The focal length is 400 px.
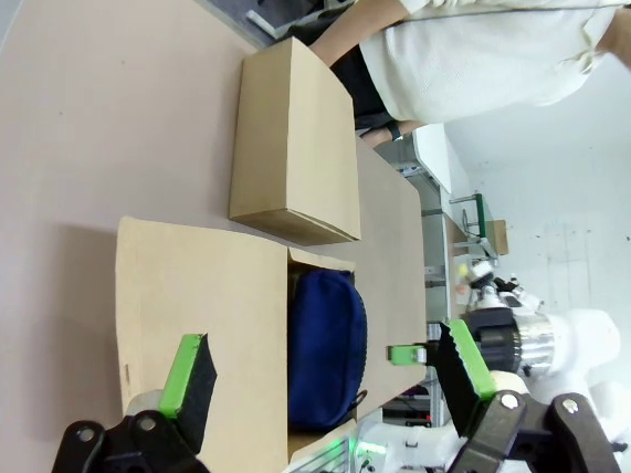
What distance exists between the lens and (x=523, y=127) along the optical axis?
283.0cm

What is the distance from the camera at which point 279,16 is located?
2.05 metres

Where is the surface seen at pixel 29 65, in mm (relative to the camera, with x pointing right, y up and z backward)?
(-249, 150, -263)

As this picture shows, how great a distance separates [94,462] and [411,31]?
81.2 centimetres

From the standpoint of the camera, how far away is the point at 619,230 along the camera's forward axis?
8.905 ft

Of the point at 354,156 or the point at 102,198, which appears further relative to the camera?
the point at 354,156

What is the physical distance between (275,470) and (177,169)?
33.5 centimetres

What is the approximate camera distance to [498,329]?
473mm

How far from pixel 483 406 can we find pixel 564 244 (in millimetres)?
3539

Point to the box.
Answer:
[200,329]

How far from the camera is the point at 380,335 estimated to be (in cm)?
85.3

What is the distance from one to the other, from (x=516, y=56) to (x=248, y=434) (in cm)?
78.5

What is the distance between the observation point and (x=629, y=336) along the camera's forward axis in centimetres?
250.4

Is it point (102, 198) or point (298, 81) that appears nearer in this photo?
point (102, 198)

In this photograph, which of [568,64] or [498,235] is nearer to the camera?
[568,64]

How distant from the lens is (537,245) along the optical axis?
3.09 meters

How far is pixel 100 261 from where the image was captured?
32.5cm

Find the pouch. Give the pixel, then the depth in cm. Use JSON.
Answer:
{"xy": [325, 346], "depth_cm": 50.4}

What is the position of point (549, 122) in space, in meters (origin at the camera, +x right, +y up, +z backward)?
(1.854, 0.898, -2.703)
